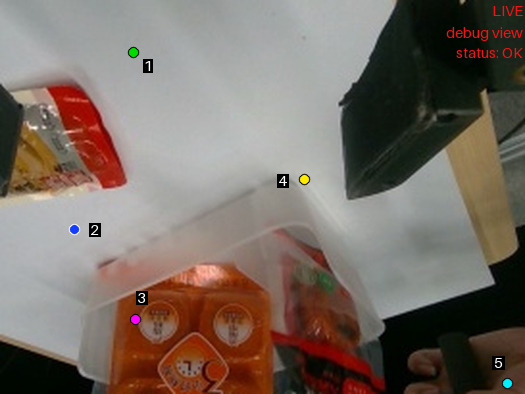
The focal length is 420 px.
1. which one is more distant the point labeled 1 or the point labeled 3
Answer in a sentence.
The point labeled 3, it's more distant.
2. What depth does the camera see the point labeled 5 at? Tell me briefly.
30.6 centimeters.
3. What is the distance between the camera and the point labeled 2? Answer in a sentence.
I'd estimate 34.1 centimeters.
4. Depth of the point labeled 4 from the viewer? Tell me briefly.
Roughly 33.8 centimeters from the viewpoint.
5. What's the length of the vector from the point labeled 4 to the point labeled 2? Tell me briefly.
About 19.7 centimeters, straight-line.
